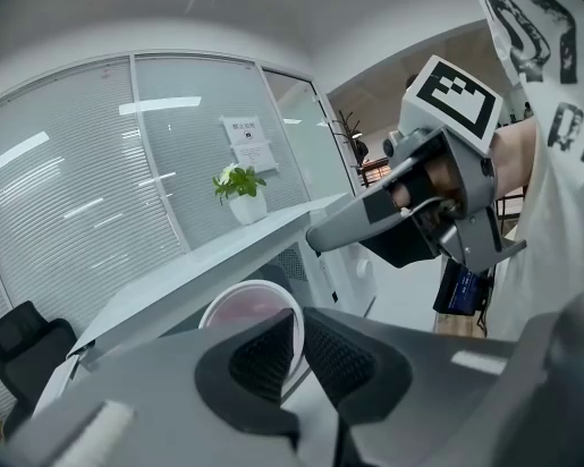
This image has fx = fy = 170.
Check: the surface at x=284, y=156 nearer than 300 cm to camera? yep
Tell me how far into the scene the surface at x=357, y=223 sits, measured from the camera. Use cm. Depth: 12.4 cm.
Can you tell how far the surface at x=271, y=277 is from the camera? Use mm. Roughly 388 mm from the viewpoint.
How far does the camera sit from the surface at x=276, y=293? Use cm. About 12.2 cm.
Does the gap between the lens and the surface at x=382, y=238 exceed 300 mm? nope
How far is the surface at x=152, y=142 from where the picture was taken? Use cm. About 74.0 cm from the camera.
